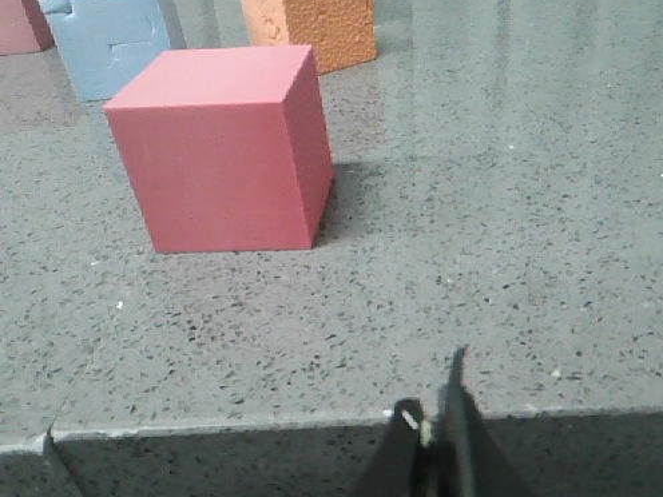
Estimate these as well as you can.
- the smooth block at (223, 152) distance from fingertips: 15.4 centimeters
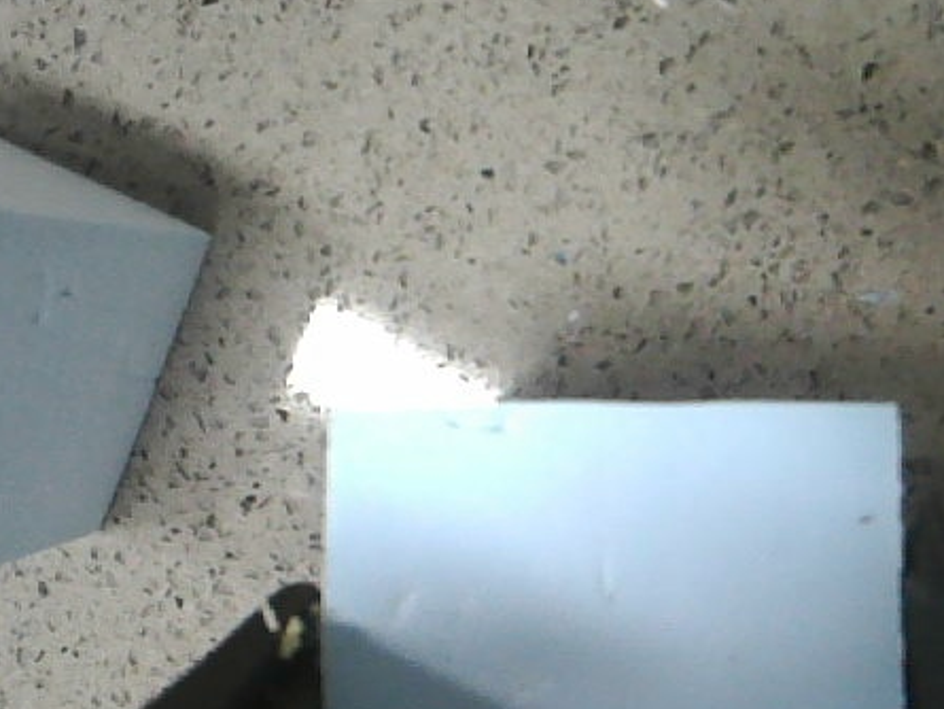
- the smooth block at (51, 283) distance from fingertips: 9.8 centimeters
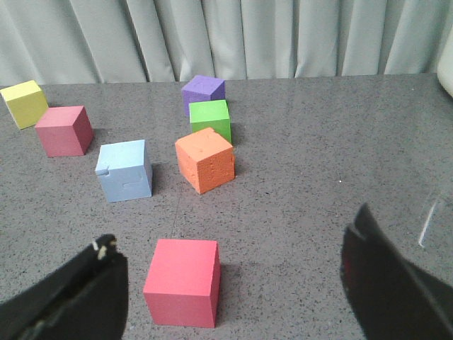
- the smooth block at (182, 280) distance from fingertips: 22.5 centimeters
